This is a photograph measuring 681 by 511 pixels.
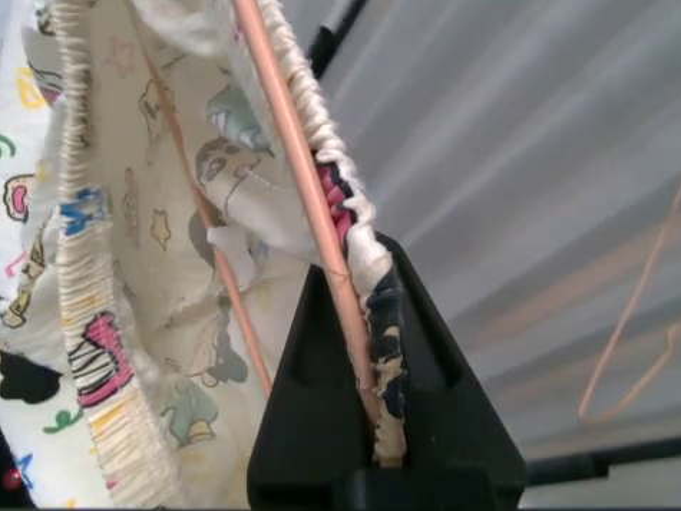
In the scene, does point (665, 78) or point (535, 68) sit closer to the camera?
point (665, 78)

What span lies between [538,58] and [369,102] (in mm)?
569

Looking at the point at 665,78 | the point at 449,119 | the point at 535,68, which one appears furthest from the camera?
the point at 449,119

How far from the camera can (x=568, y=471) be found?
0.579 meters

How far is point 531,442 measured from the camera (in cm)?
126.6

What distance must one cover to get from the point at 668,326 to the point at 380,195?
845 mm

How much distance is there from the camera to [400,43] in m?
1.367

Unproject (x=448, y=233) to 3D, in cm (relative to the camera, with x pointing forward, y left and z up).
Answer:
(136.6, -30.8, 6.4)

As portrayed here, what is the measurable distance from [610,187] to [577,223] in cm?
10.5

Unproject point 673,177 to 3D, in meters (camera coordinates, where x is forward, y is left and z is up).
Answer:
(0.920, -0.640, 0.151)

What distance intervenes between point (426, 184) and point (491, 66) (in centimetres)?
36.7

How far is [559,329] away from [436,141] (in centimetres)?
59.7

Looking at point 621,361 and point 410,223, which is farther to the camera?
point 410,223

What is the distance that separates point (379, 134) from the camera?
1.496 meters

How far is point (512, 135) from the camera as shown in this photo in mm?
1154

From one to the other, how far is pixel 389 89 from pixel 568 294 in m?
0.778

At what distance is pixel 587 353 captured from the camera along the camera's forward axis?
1118mm

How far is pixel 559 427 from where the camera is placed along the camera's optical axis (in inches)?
47.51

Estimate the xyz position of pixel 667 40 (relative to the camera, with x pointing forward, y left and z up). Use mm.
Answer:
(879, -603, 396)

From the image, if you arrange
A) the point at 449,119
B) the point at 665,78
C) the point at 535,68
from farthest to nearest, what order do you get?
the point at 449,119, the point at 535,68, the point at 665,78

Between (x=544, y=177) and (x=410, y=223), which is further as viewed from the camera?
(x=410, y=223)

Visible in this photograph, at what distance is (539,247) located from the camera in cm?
115.7

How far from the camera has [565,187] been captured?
108.0 centimetres
